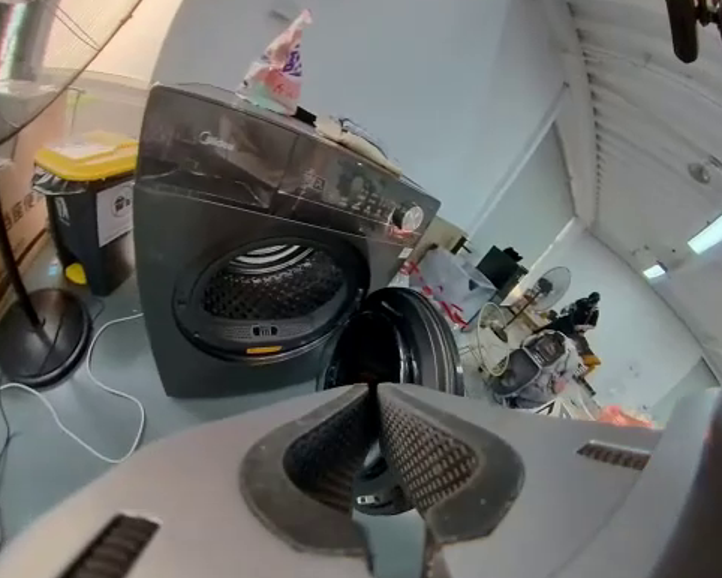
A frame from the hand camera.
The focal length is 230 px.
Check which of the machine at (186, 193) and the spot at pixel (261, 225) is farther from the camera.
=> the spot at pixel (261, 225)
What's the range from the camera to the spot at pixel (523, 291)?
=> around 417.1 centimeters
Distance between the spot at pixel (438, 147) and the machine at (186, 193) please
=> around 135.7 centimeters
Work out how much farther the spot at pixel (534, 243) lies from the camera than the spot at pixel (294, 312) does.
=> around 249.4 centimeters
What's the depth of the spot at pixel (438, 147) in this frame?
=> around 116.5 centimeters
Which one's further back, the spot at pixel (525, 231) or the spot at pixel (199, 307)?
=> the spot at pixel (525, 231)
